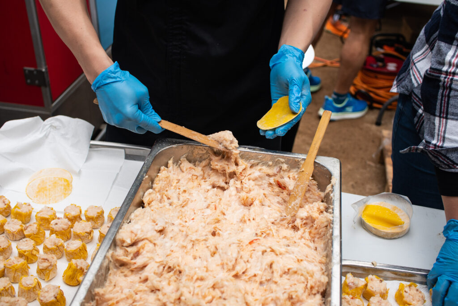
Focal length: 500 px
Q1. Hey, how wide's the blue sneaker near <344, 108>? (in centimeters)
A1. Close to 11.0 centimeters.

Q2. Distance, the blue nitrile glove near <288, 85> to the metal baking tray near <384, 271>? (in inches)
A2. 15.0 inches or so.

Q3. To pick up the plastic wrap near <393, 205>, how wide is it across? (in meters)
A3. Around 0.118 meters across.

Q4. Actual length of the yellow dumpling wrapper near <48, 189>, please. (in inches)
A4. I make the yellow dumpling wrapper near <48, 189> about 3.6 inches.

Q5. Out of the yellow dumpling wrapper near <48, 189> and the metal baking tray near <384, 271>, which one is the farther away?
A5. The yellow dumpling wrapper is further away.

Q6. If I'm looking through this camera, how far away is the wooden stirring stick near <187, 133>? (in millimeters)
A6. 928 millimeters from the camera.

